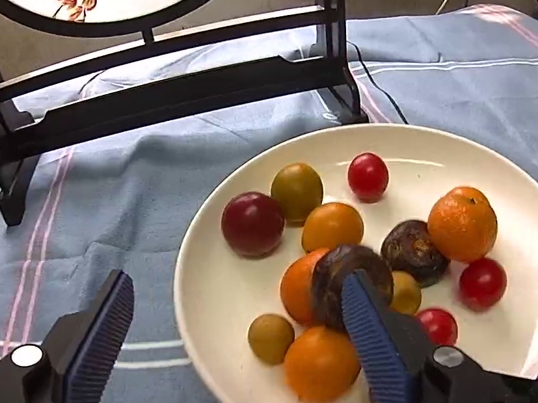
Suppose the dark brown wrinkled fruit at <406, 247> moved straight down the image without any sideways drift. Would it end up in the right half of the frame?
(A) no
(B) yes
(B)
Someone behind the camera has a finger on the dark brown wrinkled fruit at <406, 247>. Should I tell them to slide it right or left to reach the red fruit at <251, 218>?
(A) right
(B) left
(B)
